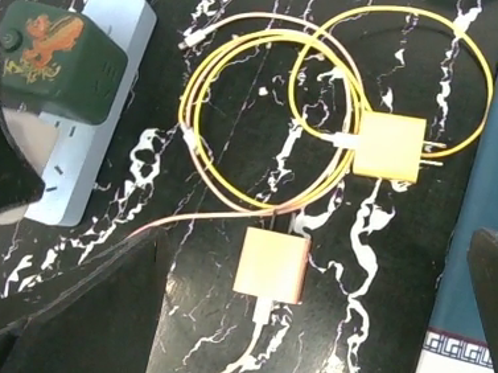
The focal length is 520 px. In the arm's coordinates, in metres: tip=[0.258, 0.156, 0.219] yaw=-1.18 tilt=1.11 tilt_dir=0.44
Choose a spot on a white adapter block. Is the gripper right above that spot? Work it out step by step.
White adapter block: pixel (116, 11)
Where the gripper would land: (350, 272)
Offset right in the image ~ -0.163 m
Offset up in the image ~ 0.183 m
Image right, in the arm's axes = (cos(yaw), sin(yaw)) = (cos(-1.18), sin(-1.18)) = (0.381, -0.925)
Image up, in the arm's axes = (-sin(yaw), cos(yaw)) = (0.925, 0.381)
Move = offset right * image right + offset up * image up = -0.163 * (0.381, -0.925) + 0.183 * (0.925, 0.381) = (0.107, 0.220) m
Target = tip + move = (0.258, 0.156) + (0.107, 0.220) = (0.365, 0.376) m
Length of the move = sqrt(0.107**2 + 0.220**2) = 0.245 m
Lined up (within 0.02 m)? 0.245 >= 0.02, so no
